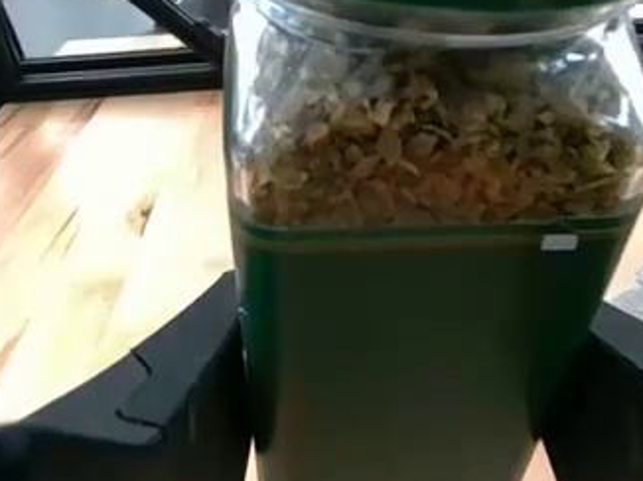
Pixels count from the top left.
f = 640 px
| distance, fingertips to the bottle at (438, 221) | 4.9 cm. |
